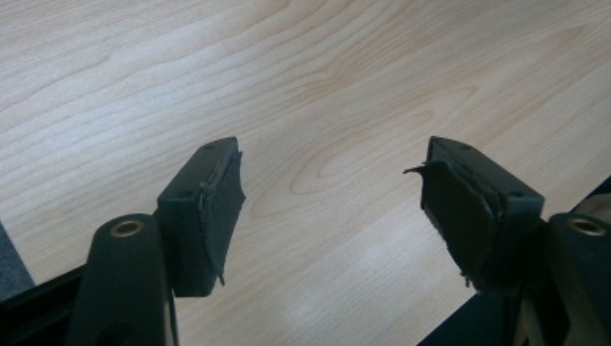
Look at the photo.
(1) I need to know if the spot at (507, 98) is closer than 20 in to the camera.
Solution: yes
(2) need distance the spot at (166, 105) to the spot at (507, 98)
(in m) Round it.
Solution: 0.27 m
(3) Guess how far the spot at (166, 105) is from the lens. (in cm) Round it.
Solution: 22 cm
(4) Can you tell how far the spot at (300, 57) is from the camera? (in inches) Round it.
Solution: 10 in
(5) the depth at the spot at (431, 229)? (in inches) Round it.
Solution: 10 in
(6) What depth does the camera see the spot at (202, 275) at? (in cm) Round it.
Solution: 8 cm
